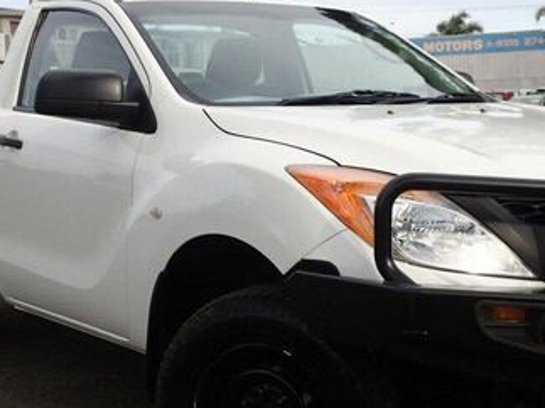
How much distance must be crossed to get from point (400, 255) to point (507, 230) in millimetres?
314

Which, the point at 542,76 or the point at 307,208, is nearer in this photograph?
the point at 307,208

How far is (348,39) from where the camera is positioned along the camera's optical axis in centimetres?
494

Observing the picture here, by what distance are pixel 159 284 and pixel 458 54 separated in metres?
53.6

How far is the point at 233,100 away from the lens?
412 cm

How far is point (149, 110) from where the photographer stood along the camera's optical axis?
13.3 ft

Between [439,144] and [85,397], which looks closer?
[439,144]

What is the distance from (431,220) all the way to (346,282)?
30cm

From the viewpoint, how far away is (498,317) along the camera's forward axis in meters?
3.01

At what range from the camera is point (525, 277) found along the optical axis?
3.10m

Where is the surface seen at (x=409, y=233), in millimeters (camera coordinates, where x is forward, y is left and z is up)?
(3176, -392, -85)

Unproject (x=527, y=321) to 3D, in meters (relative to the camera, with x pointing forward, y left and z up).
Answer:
(3.02, -0.70, -0.32)

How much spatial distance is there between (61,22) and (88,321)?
1.35 m

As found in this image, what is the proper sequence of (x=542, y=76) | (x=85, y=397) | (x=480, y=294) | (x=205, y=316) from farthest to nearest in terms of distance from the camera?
(x=542, y=76)
(x=85, y=397)
(x=205, y=316)
(x=480, y=294)

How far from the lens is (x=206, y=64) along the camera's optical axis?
4.31m

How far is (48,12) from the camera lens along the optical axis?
4.97 metres

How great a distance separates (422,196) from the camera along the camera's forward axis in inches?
126

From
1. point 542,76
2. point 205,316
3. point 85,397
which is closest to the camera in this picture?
point 205,316

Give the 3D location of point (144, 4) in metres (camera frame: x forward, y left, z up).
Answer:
(4.55, 0.52, 0.81)

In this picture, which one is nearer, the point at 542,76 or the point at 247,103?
the point at 247,103

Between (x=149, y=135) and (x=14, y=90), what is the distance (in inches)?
49.2

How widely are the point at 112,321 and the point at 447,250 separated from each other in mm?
1566

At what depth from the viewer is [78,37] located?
4748mm
